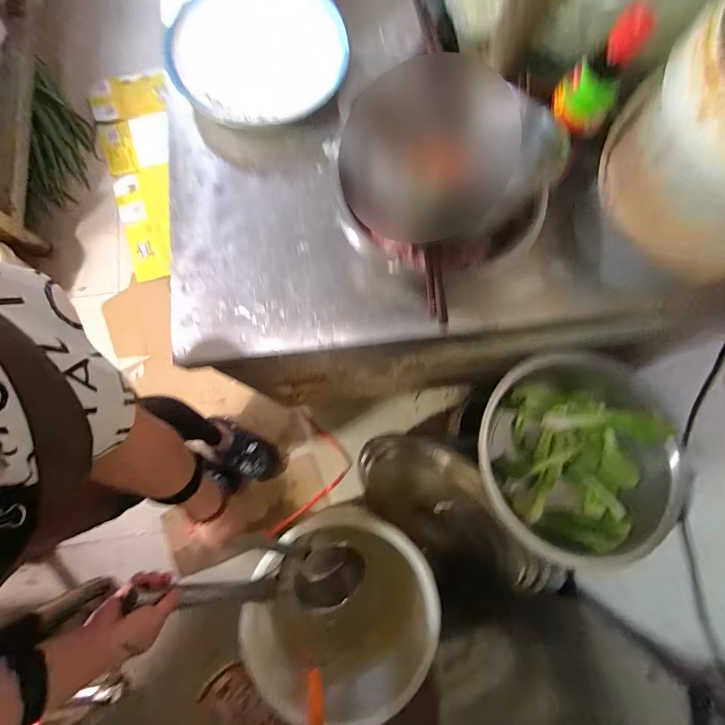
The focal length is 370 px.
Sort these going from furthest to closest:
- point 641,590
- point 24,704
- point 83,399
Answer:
point 641,590 → point 24,704 → point 83,399

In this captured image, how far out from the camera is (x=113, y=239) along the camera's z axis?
4.426ft

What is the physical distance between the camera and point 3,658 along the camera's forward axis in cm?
37.3

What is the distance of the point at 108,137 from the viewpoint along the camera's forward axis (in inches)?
55.83

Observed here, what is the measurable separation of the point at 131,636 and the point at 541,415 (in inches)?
29.27

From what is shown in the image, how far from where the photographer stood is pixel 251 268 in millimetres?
475

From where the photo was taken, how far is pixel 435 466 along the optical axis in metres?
0.790

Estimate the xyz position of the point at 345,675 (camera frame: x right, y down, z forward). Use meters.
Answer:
(-0.035, 0.658, 0.783)

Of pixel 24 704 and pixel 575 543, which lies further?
pixel 575 543

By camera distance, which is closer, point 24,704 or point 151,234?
point 24,704

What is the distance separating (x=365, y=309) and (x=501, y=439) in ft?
1.480

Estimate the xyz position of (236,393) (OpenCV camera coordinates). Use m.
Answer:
(-0.416, 0.104, 1.229)

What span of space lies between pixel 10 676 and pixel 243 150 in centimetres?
64.9

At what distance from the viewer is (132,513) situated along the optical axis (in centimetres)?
113.3

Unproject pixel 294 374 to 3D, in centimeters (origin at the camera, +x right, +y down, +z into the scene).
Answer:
(-11.5, 2.0, 63.0)

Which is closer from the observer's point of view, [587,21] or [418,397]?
[587,21]

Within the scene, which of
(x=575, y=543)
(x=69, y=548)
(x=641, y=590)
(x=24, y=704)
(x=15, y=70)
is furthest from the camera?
(x=15, y=70)

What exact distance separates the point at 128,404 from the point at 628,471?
2.652ft

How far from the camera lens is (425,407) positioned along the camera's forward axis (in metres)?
1.199

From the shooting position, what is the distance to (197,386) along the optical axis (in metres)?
1.215

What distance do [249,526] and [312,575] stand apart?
13.82 inches

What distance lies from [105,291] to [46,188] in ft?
1.469

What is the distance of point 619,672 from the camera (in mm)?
718
